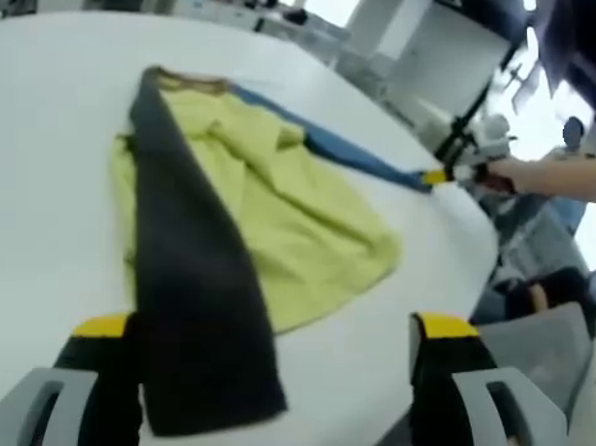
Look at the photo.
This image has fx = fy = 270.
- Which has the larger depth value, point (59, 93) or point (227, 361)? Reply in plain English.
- Point (59, 93) lies farther out.
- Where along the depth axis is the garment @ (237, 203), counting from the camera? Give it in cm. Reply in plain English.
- The garment @ (237, 203) sits about 22.6 cm away.
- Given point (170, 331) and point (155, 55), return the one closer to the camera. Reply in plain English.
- It looks like point (170, 331) is nearer.
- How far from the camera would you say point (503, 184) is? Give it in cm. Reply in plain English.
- Looks like 38.7 cm.
